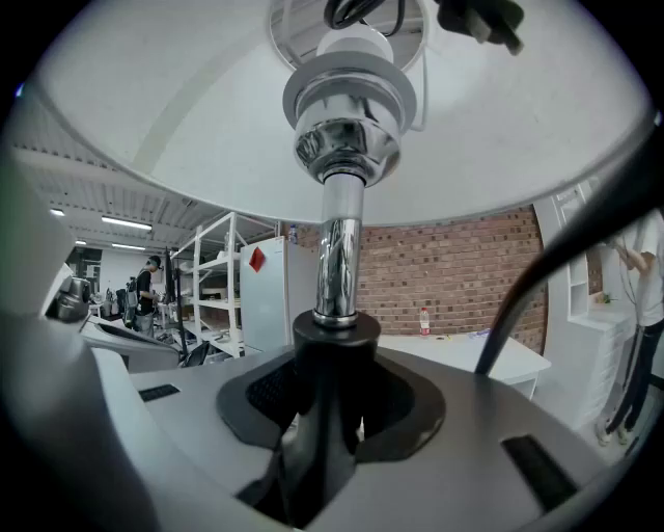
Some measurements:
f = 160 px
<question>Please determine whether the lamp at (x=337, y=250) is closer to the camera than point (x=437, y=286).
A: No
B: Yes</question>
<answer>B: Yes</answer>
<question>How much distance separates the camera from point (x=378, y=285)?
A: 0.873m
B: 1.332m</question>
<answer>B: 1.332m</answer>
<question>Work out how much farther point (x=203, y=245) lies from the camera than point (x=291, y=370) does.
A: 3.013m
B: 1.992m
C: 4.556m
D: 1.317m</question>
<answer>B: 1.992m</answer>
<question>Guess how far point (x=460, y=345) is from the lens.
A: 0.451m
B: 0.743m</question>
<answer>B: 0.743m</answer>
<question>Give the depth of point (x=469, y=277) relative to the camera.
A: 1.020m
B: 0.474m
C: 0.695m</question>
<answer>A: 1.020m</answer>
<question>distance from the lamp at (x=337, y=250) to point (x=378, y=285)?
A: 1.332m
B: 0.689m</question>
<answer>A: 1.332m</answer>
<question>Camera-to-point (x=435, y=319) range?
A: 1.109m
B: 3.752m
C: 2.040m</question>
<answer>A: 1.109m</answer>
